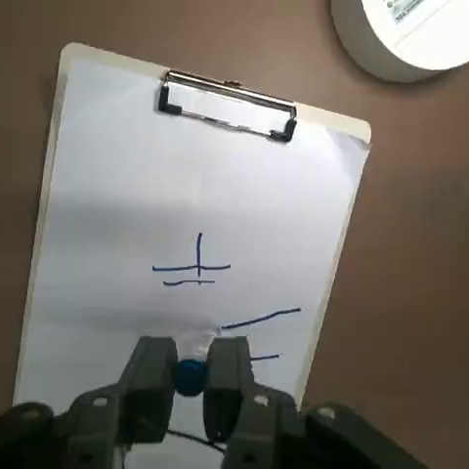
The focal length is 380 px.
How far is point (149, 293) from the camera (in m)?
0.273
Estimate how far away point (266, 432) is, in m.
0.088
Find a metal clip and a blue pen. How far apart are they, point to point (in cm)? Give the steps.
Metal clip: at (228, 106), depth ≈ 25.6 cm
Blue pen: at (190, 376), depth ≈ 13.2 cm
Offset across the image ≈ 13.9 cm
Depth offset = 25.6 − 13.2 = 12.4 cm
Distance = √(offset across the image² + depth offset²) = √(13.9² + 12.4²) = 18.6 cm
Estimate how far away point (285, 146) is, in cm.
27.0
